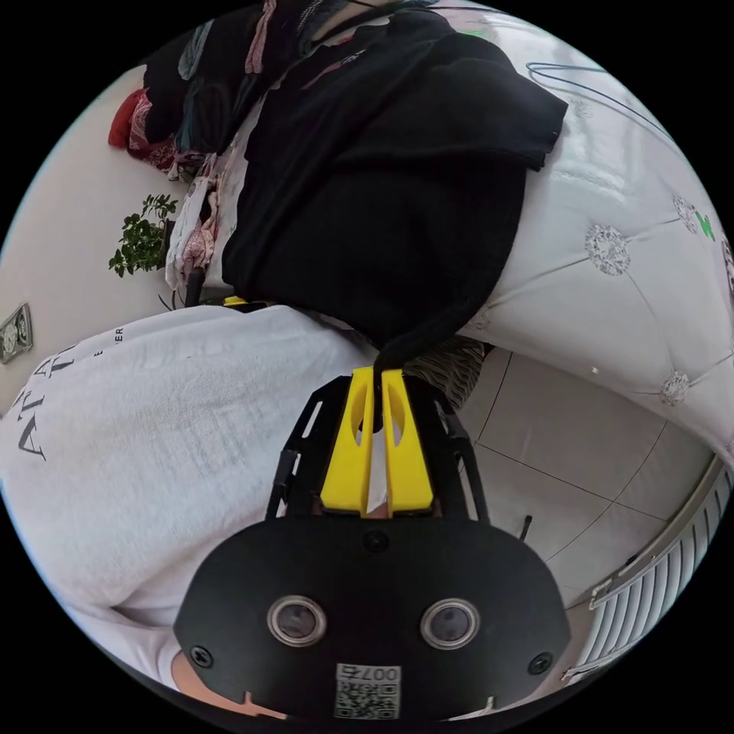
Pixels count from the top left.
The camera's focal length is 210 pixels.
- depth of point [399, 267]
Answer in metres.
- Approximately 0.174 metres
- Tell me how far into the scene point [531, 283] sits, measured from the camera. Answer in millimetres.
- Approximately 115 millimetres
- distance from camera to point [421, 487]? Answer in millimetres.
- Approximately 61 millimetres
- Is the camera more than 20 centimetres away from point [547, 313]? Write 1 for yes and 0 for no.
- 0
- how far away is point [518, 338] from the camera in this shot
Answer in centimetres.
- Approximately 14.5 centimetres
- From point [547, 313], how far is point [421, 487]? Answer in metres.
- Approximately 0.147 metres
